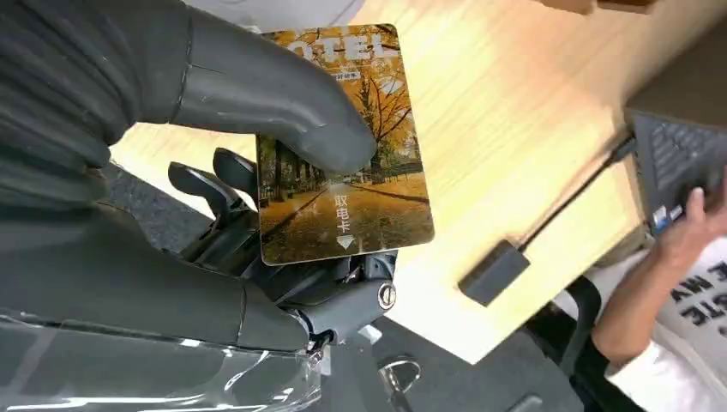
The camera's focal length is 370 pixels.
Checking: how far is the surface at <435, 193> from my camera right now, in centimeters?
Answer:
Roughly 43.3 centimeters.
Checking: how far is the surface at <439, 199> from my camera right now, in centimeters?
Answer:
Roughly 44.3 centimeters.
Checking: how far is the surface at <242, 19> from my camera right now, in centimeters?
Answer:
Roughly 24.1 centimeters.
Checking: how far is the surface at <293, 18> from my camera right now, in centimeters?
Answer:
Roughly 25.5 centimeters.
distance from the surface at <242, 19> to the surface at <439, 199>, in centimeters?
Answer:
They're about 28.7 centimeters apart.
